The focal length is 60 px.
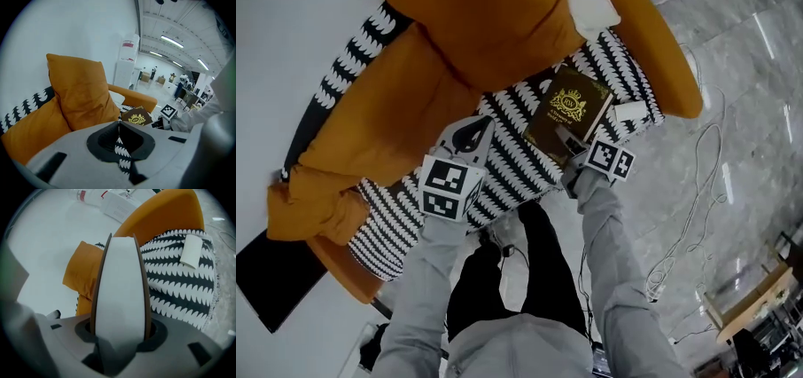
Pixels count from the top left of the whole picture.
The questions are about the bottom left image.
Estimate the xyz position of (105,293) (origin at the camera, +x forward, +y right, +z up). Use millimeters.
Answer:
(64, -16, -13)

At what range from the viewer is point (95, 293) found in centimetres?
6.4

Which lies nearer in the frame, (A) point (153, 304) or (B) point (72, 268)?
(A) point (153, 304)

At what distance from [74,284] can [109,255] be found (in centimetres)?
38.0

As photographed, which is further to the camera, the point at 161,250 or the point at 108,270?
the point at 161,250

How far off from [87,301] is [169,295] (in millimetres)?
471

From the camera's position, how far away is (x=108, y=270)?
2.94 inches

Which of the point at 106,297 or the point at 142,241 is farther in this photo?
the point at 142,241

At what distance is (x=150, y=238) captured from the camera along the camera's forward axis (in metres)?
0.21

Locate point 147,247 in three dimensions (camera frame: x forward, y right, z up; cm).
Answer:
(24.8, 15.0, 18.7)

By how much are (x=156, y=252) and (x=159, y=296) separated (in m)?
0.18

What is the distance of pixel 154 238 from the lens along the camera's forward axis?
0.20 m

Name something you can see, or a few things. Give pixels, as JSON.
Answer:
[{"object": "seat", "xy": [177, 277]}]

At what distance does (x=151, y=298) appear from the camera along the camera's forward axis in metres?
0.17

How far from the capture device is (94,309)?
0.190 ft

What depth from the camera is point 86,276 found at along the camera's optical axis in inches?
11.91

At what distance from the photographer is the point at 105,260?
0.263 feet

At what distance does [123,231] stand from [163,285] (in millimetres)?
329
